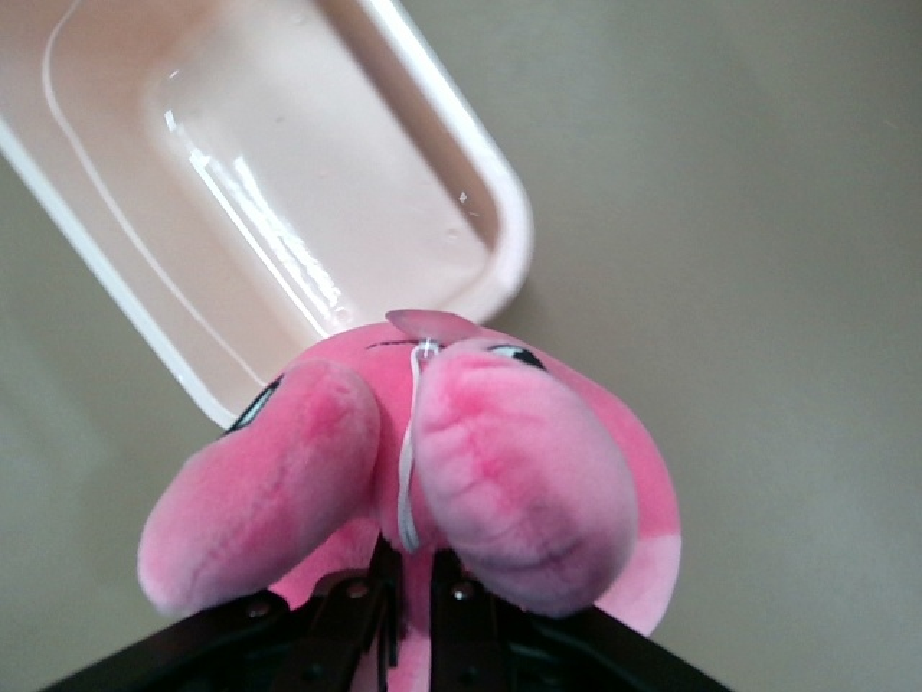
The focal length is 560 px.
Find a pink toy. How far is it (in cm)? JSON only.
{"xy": [427, 431], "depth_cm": 11.8}
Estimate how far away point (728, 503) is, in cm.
46.7
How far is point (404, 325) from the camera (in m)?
0.162
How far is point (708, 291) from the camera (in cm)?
43.8
